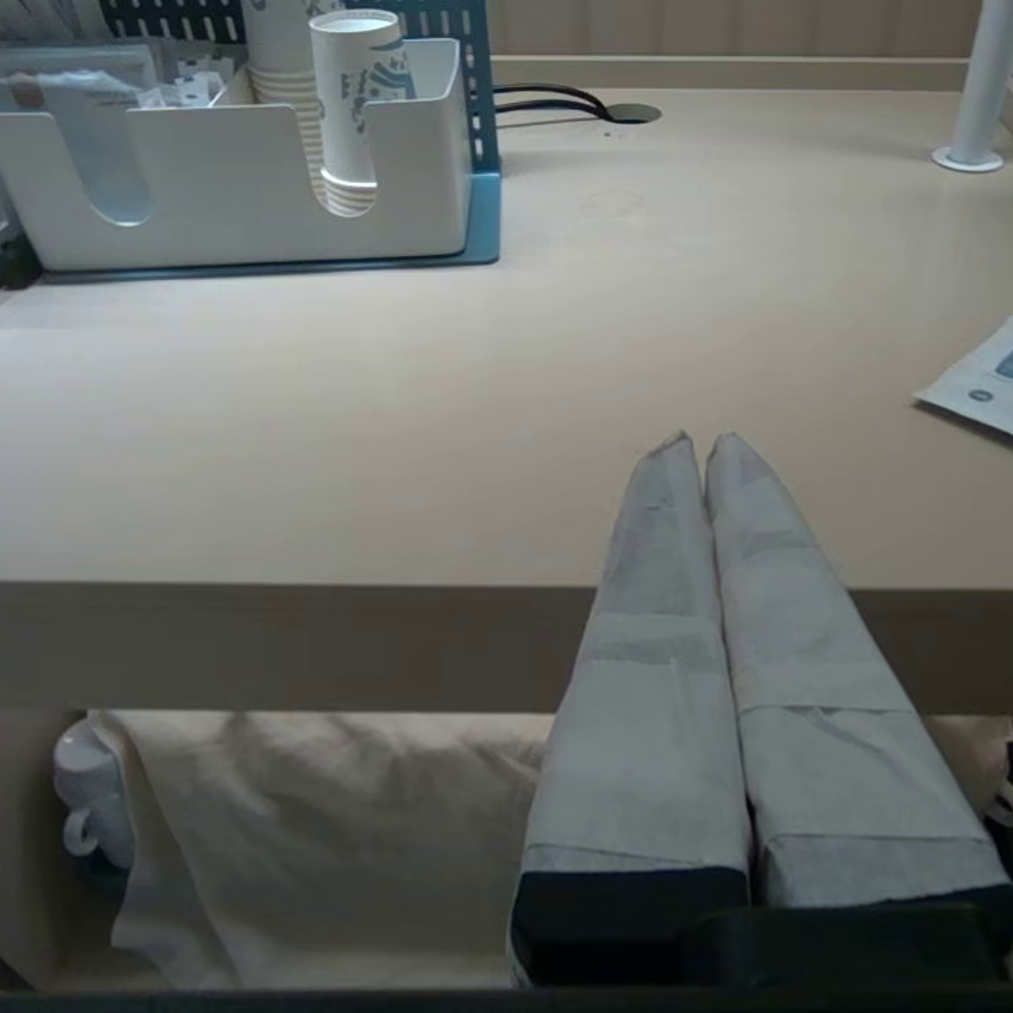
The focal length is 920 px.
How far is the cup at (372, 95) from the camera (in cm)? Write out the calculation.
Real span: about 5.5 cm
Endpoints: (321, 101), (415, 91)
Span in the image = sqrt((415 - 321)^2 + (101 - 91)^2) = 95 px
Depth = focal length * real span / span in the image = 920 * 5.5 / 95 = 53.3 cm
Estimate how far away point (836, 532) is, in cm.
40.9
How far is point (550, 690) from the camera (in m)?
0.433
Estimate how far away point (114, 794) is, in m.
0.699
